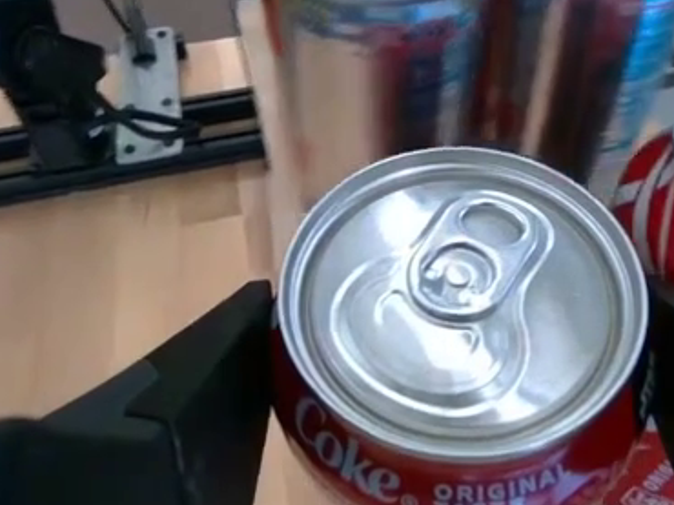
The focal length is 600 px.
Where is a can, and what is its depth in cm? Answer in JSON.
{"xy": [454, 347], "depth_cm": 8.4}
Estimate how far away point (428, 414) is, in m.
0.079
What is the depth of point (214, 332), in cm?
8.2
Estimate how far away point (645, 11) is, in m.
0.147
